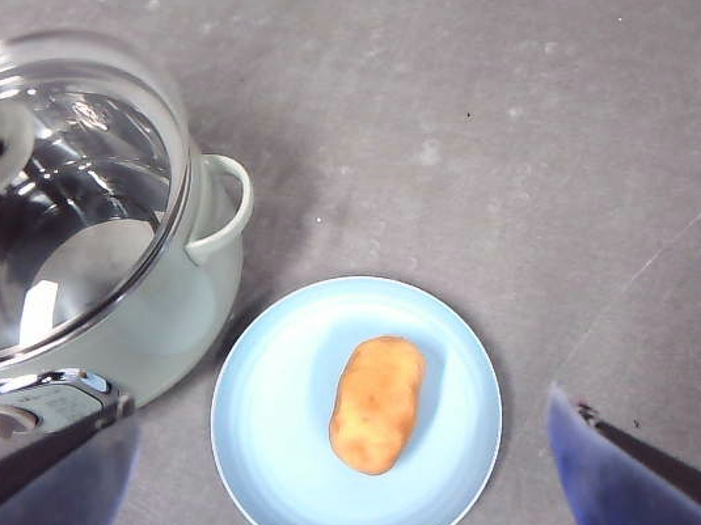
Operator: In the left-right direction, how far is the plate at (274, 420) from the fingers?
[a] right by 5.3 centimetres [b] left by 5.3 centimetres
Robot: b
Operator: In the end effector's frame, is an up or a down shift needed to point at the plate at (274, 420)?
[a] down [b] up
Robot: a
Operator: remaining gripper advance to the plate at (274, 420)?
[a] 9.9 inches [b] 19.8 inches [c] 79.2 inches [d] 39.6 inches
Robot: a
